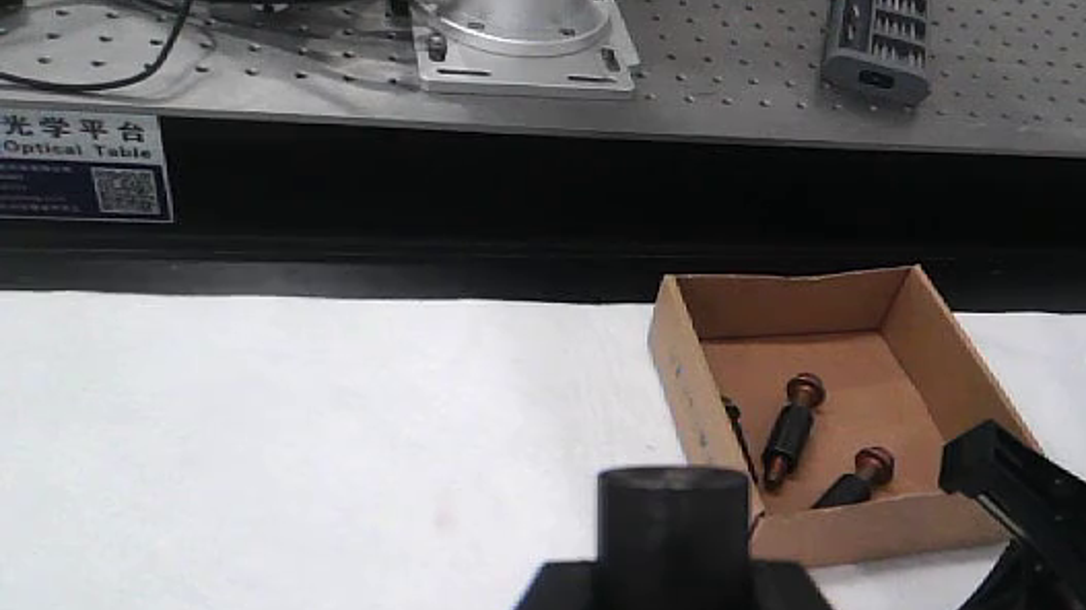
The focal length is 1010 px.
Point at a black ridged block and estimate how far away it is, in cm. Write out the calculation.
Location: (880, 25)
Opposite edges: (827, 22), (925, 34)
Size in pixels = √((925 - 827)² + (34 - 22)²) = 99 px
True size ≈ 6.8 cm
Depth = focal length × true size / size in pixels = 1010 × 6.8 / 99 = 69.4 cm
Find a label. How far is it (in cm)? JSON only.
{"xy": [81, 163], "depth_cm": 53.1}
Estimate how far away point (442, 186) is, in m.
0.579
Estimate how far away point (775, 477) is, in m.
0.477
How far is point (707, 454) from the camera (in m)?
0.461
